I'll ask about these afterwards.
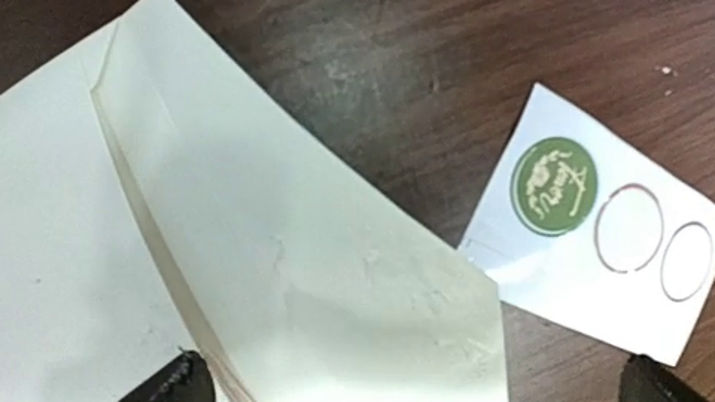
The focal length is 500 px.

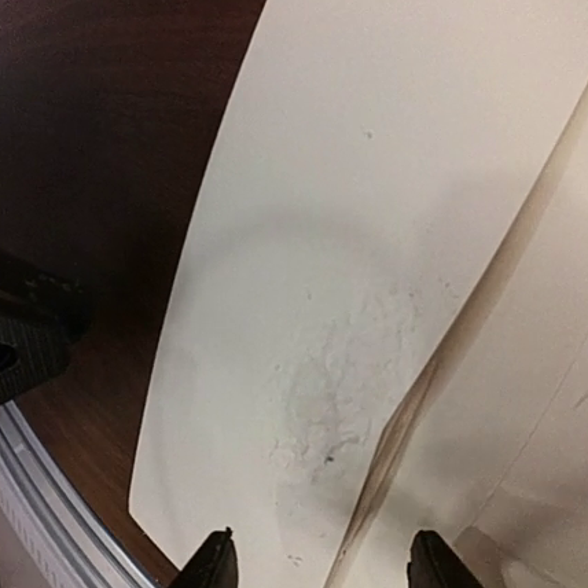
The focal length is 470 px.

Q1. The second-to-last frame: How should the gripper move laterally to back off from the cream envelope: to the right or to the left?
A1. right

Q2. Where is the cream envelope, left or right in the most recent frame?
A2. right

